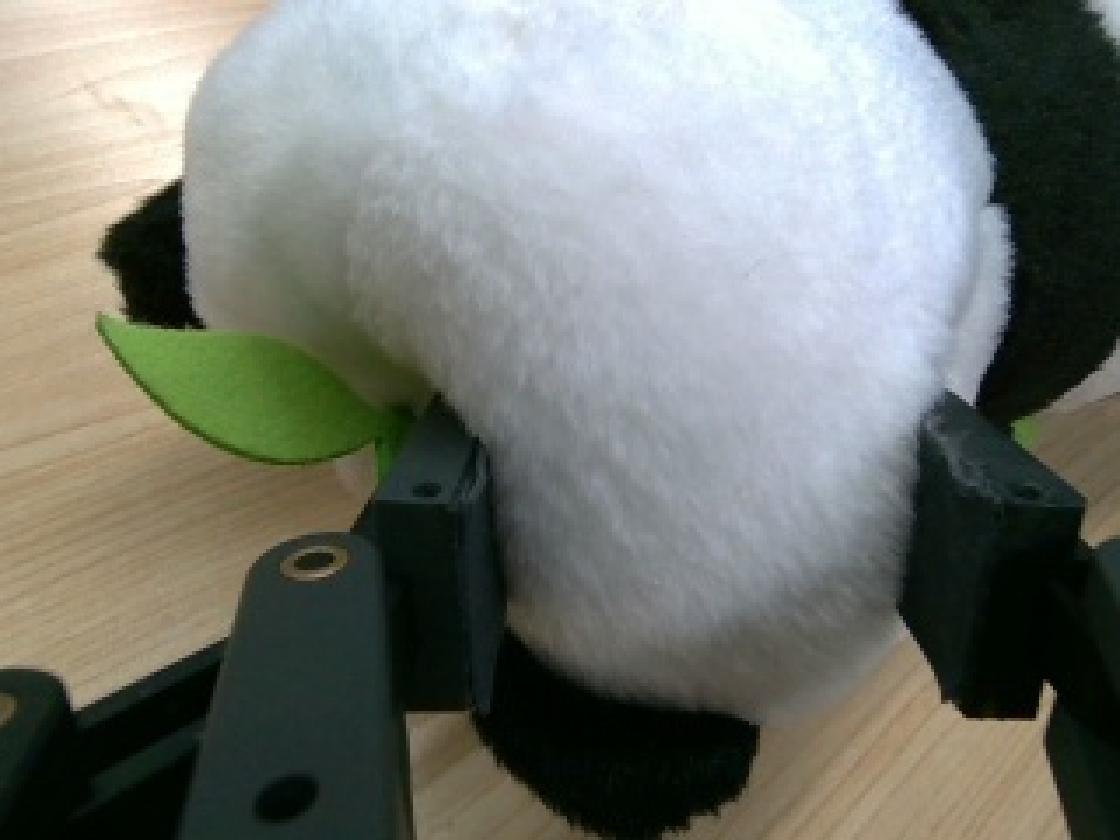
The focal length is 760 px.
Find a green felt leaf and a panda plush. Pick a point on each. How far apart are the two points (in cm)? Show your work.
Green felt leaf: pixel (243, 390), depth ≈ 10.1 cm
Panda plush: pixel (680, 225), depth ≈ 8.2 cm
Difference across the image ≈ 5.9 cm
Depth difference = 10.1 - 8.2 = 1.9 cm
Straight-line distance = √(difference across the image² + depth difference²) = √(5.9² + 1.9²) = 6.2 cm
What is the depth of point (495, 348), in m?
0.085
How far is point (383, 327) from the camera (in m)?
0.095
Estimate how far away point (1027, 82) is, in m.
0.114
